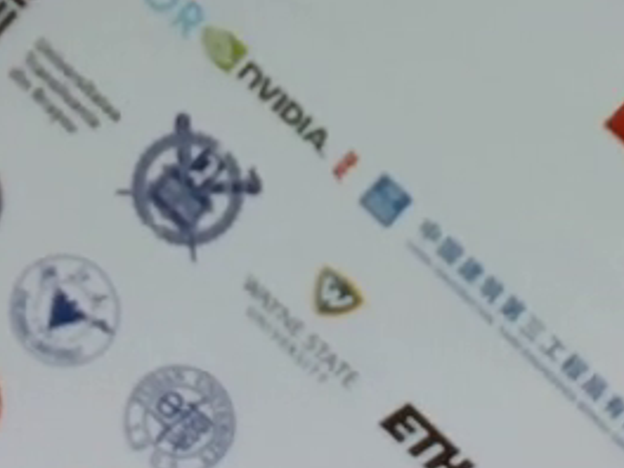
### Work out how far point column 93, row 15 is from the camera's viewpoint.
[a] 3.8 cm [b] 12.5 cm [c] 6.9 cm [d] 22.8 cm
[d]

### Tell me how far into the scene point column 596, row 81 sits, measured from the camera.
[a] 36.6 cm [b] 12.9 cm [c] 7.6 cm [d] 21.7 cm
[d]

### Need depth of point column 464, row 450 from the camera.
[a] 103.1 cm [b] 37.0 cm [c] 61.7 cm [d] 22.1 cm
[d]

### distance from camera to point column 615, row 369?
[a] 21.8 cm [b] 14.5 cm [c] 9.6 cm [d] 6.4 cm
[a]

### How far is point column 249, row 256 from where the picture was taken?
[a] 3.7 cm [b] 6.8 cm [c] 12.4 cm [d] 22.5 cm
[d]

